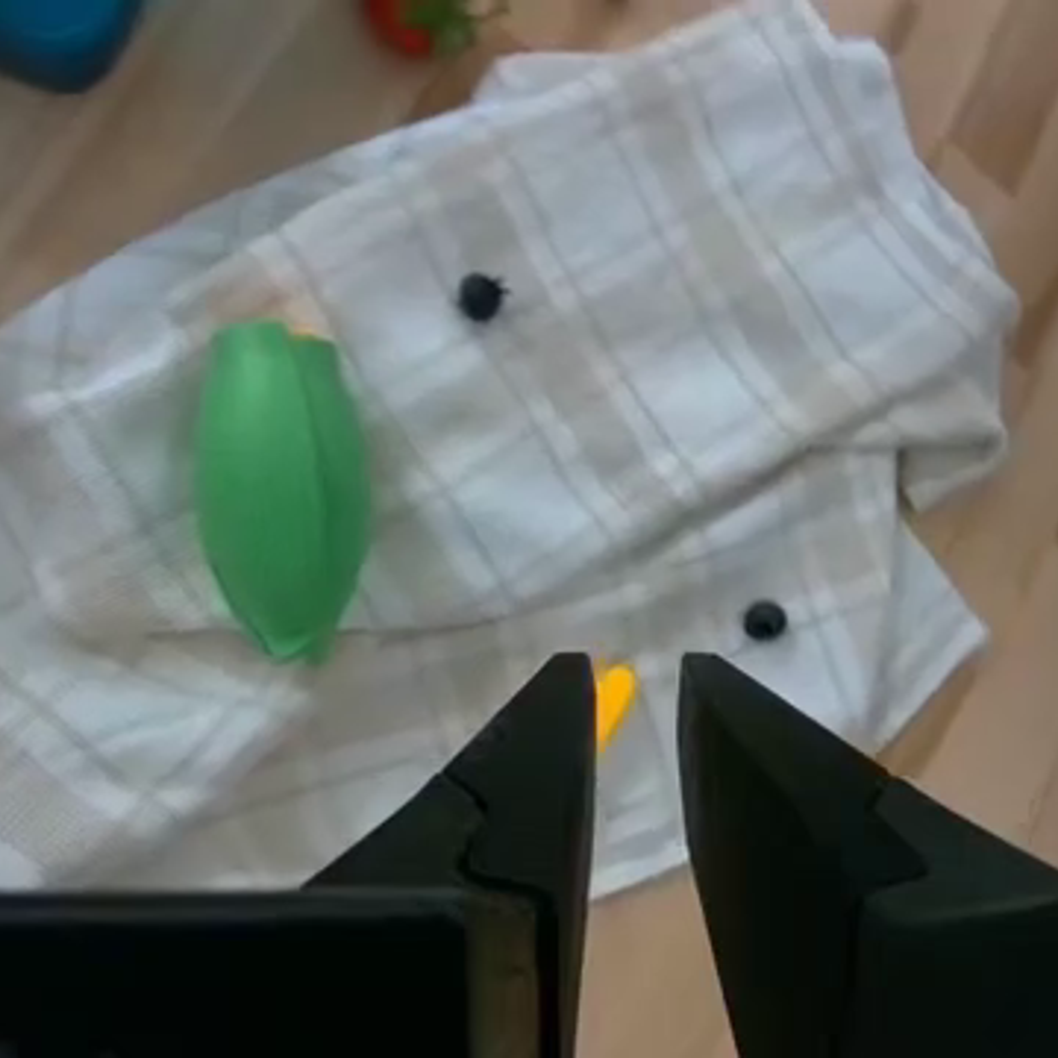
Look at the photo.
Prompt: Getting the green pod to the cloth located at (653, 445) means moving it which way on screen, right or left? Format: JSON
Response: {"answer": "right"}

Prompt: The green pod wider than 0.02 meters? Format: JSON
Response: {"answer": true}

